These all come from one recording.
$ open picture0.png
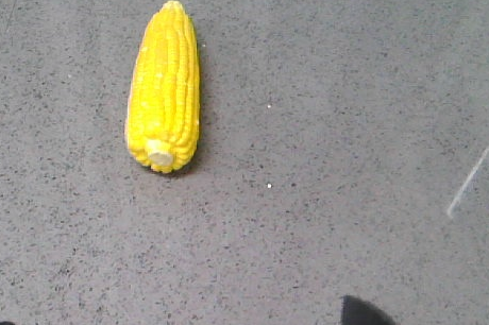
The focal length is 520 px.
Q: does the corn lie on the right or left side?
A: left
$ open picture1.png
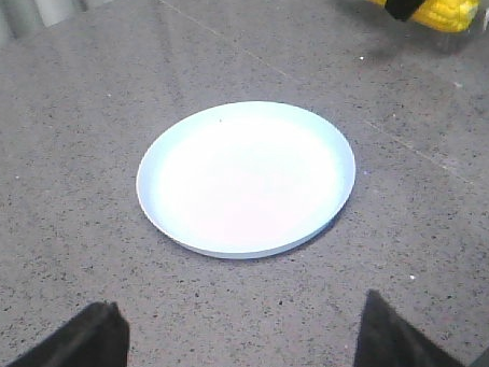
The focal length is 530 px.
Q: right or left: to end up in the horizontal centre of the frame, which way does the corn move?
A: left
